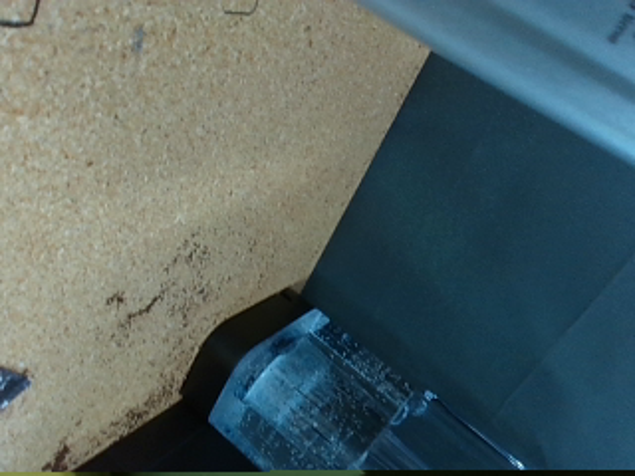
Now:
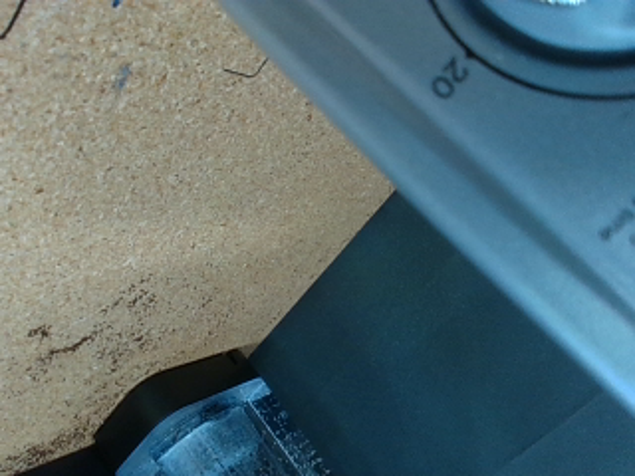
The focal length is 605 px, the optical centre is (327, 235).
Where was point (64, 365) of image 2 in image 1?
[142, 328]
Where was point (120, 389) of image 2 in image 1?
[194, 343]
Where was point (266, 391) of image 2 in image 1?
[325, 320]
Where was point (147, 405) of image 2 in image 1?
[222, 352]
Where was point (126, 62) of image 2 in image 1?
[139, 24]
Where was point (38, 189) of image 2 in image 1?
[88, 162]
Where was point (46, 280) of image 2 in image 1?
[112, 248]
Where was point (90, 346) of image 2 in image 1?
[161, 305]
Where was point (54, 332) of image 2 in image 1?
[128, 297]
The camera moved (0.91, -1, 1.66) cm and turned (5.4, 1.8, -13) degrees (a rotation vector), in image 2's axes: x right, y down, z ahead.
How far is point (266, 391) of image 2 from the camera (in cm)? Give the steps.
In image 1: (325, 320)
Lens distortion: small
With the camera's turn undone = (325, 320) rotated by (-5.4, -1.8, 13) degrees = (280, 374)
Shift in y = 374 - 391 = -17 px
Pixels from centre = 374 - 235 = 139 px
Depth = (focal length * move down - pixels from centre * move ahead) / shift = (605 * (-1) - 139 * 1.66) / (-17) = (-605 - 230.74) / (-17) = -835.74 / (-17) = 49.2 cm
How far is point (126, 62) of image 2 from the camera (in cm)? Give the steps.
In image 1: (139, 24)
Lens distortion: small
With the camera's turn undone = (139, 24) rotated by (-5.4, -1.8, 13) degrees = (169, 46)
Shift in x = 169 - 126 = 43 px
Pixels from centre = 169 - 327 = -158 px
Depth = (focal length * move right - pixels from centre * move ahead) / shift = (605 * 0.91 - (-158) * 1.66) / 43 = (550.55 - (-262.28)) / 43 = 812.83 / 43 = 18.9 cm
